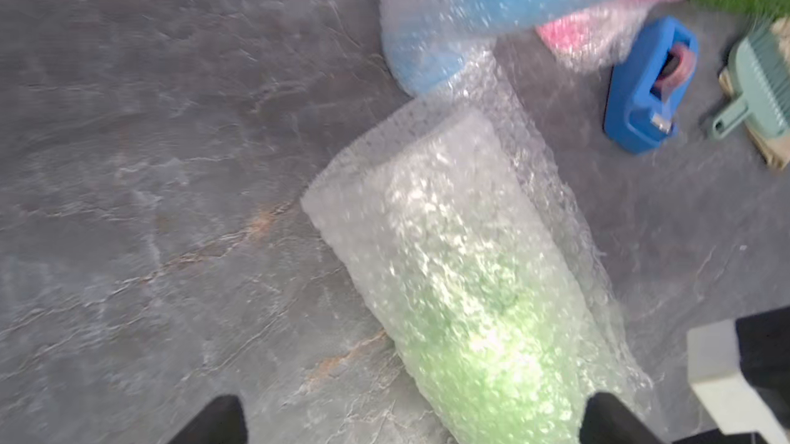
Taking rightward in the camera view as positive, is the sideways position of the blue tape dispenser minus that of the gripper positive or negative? positive
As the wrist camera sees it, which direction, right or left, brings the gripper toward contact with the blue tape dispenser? right
